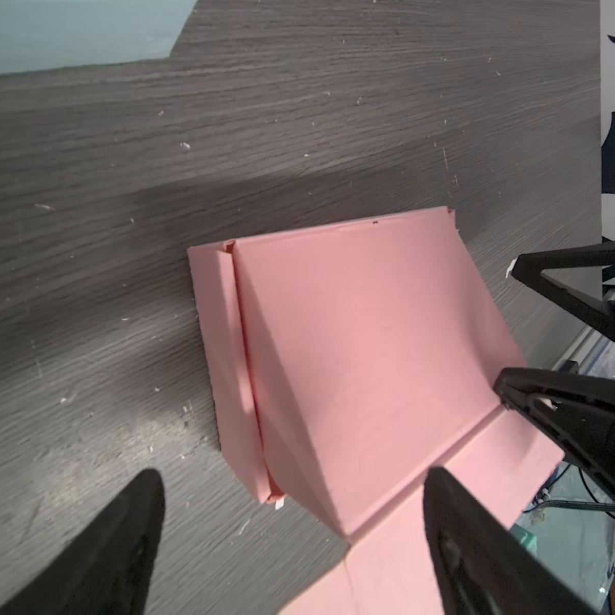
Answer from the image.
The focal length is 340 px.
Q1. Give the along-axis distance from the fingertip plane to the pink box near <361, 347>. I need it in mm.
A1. Something like 50 millimetres.

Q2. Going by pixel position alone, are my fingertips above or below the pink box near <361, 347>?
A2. The fingertips appear below the pink box near <361, 347> in the picture.

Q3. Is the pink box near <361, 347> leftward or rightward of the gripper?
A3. The answer is right.

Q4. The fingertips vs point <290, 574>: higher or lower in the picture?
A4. In the picture, the fingertips appear higher than point <290, 574>.

